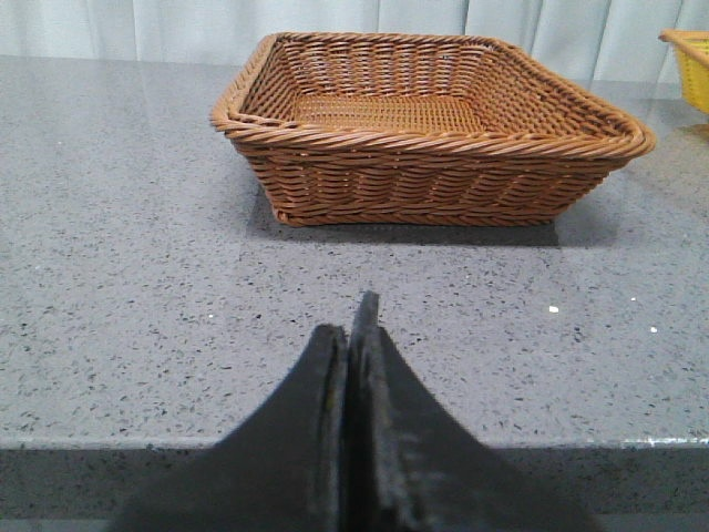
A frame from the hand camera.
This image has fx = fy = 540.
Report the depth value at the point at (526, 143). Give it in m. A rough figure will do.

0.27 m

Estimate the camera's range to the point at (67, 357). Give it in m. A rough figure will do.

0.22 m

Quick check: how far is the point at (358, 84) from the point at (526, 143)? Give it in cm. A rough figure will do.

33 cm

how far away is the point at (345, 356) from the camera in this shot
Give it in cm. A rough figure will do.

11 cm

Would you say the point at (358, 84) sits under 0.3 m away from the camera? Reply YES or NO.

NO

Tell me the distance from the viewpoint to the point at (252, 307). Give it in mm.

250 mm

